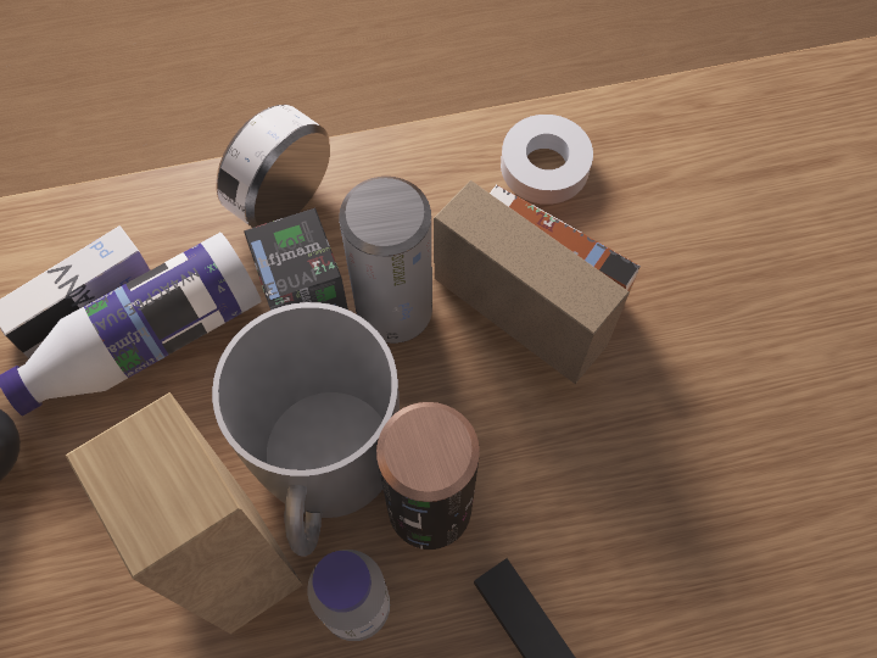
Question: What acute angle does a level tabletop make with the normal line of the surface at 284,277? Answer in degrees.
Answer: 90

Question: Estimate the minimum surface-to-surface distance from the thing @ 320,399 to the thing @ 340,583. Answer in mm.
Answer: 10

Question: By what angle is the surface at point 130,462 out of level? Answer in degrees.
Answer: 0

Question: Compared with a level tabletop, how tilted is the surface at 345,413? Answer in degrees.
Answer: 0

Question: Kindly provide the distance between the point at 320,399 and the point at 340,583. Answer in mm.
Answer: 166

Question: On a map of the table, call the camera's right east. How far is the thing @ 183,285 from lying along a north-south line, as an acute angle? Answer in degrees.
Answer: 56

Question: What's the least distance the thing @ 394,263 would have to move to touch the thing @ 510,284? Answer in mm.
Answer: 11

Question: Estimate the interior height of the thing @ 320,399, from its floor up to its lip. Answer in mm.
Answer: 121

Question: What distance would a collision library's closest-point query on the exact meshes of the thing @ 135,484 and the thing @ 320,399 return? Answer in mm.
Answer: 7

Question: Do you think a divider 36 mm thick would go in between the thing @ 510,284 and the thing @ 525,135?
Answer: yes

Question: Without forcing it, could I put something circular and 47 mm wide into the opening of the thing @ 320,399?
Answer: yes

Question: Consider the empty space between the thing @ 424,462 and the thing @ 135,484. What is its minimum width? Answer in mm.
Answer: 65

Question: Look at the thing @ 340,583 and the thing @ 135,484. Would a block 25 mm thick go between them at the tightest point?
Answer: no

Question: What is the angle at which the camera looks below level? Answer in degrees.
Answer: 66

